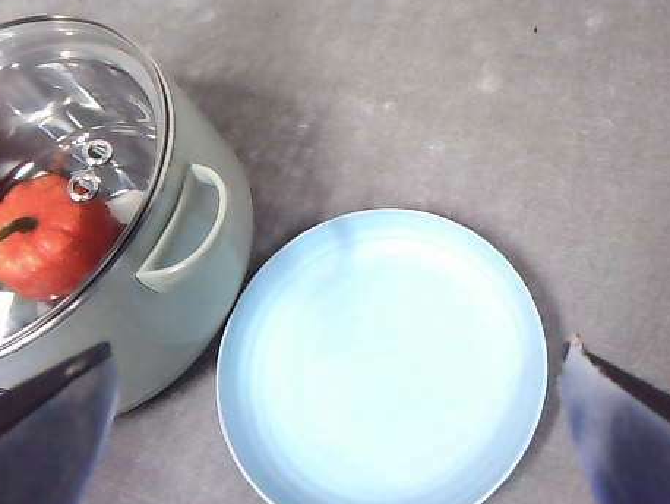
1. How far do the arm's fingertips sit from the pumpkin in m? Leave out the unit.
0.318
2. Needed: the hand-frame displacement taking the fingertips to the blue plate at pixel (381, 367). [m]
right by 0.027, down by 0.154 and forward by 0.236
